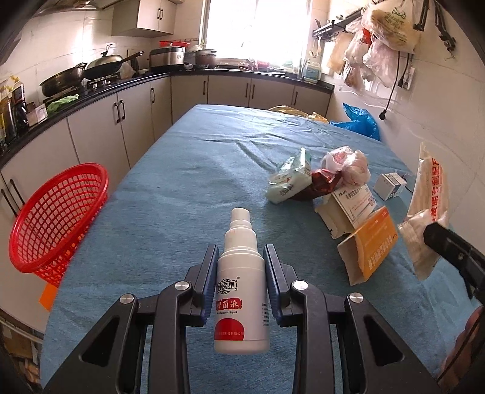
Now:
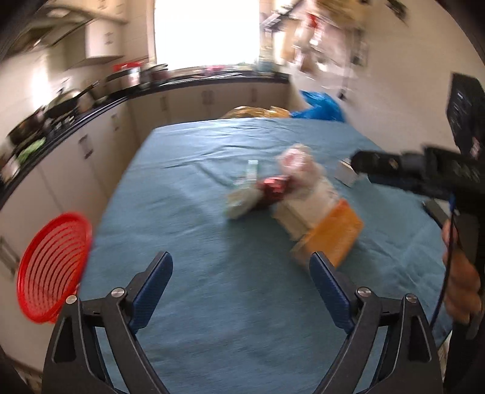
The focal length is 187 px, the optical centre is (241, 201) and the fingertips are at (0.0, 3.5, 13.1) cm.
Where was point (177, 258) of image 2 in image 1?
[206, 230]
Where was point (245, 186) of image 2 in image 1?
[294, 171]
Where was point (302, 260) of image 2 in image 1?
[345, 256]
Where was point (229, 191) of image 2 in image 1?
[270, 174]
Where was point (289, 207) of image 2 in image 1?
[337, 202]
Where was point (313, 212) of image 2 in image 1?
[357, 214]
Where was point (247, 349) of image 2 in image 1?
[272, 346]
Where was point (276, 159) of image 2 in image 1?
[319, 157]
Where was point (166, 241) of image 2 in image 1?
[196, 210]
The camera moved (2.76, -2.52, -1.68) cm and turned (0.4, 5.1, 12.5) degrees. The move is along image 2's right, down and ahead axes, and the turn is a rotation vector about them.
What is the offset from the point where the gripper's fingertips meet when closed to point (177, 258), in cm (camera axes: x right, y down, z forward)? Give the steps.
Same point in image 1: (206, 230)
Lens distortion: too large to triangulate
Estimated depth ~ 18.9 cm
Right of the camera ~ -7.0 cm
Down from the camera ~ 6.2 cm
Offset = (right, down, depth) - fingertips = (-7.0, 6.2, 18.9) - (0.0, 3.5, 13.1) = (-7.0, 2.7, 5.8) cm
Between the fingers? no
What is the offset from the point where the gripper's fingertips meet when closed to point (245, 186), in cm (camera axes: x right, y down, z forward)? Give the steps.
Same point in image 1: (294, 171)
Lens distortion: too large to triangulate
Estimated depth ~ 20.8 cm
Right of the camera = (x - centre x) * depth / focal length = (245 - 241) * 20.8 / 187 = 0.4 cm
Down from the camera = (y - centre y) * depth / focal length = (186 - 201) * 20.8 / 187 = -1.7 cm
Offset = (right, down, depth) - fingertips = (0.4, -1.7, 20.8) - (0.0, 3.5, 13.1) = (0.4, -5.2, 7.7) cm
Between the fingers? no
